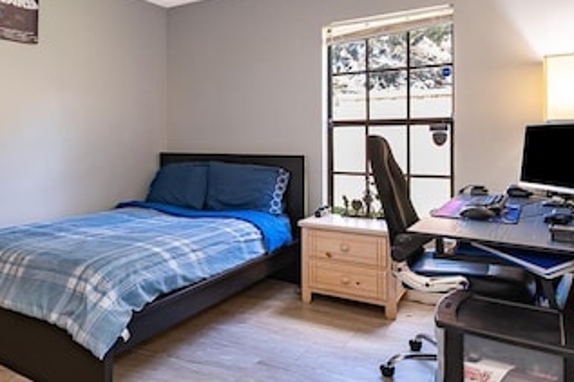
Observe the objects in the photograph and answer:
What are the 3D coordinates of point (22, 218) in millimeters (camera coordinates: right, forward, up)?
(-2065, 3247, -205)

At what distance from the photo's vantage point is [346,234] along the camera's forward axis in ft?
11.0

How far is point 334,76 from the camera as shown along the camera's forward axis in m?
3.91

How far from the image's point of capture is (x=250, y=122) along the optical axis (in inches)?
164

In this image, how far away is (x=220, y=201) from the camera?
388 cm

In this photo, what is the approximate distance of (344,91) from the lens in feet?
12.8

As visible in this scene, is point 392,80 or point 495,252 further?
point 392,80

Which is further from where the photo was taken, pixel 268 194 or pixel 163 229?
pixel 268 194

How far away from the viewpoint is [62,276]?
2.17m

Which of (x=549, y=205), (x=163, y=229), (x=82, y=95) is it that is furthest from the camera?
(x=82, y=95)

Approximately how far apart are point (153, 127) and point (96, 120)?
29.0 inches

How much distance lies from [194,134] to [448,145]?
2.35m

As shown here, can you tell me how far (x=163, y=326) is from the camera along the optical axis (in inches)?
96.5

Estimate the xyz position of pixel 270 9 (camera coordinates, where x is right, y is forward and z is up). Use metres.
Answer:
(-0.17, 3.92, 1.68)

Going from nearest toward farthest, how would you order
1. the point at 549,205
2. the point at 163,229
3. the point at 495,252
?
the point at 495,252 < the point at 549,205 < the point at 163,229

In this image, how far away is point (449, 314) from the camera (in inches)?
63.5

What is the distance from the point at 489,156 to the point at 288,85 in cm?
165

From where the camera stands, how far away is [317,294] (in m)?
3.65

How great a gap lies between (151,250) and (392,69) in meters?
2.43

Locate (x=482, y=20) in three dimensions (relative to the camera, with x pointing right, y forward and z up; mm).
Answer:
(1349, 3224, 1224)

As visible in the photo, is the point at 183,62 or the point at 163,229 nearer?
the point at 163,229

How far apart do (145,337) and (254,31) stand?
9.33 ft

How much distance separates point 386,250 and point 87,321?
6.52 feet
